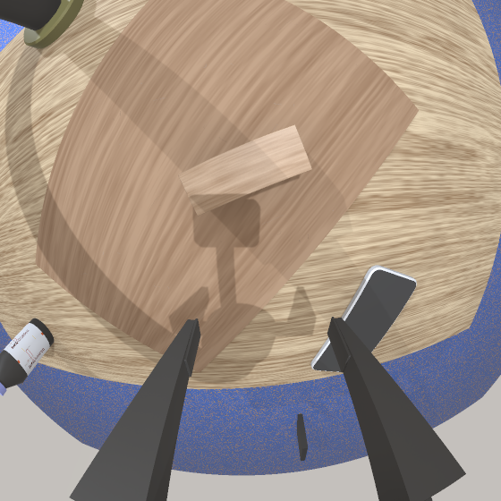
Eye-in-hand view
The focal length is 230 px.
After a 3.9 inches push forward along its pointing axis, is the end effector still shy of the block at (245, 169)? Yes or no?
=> No
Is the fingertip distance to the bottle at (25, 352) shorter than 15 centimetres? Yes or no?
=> No
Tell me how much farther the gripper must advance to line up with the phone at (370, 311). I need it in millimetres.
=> 71 millimetres
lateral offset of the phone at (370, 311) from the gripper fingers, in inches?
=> Right 5 inches
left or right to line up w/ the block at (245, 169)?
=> Left
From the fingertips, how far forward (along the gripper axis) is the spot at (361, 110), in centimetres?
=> 8 centimetres
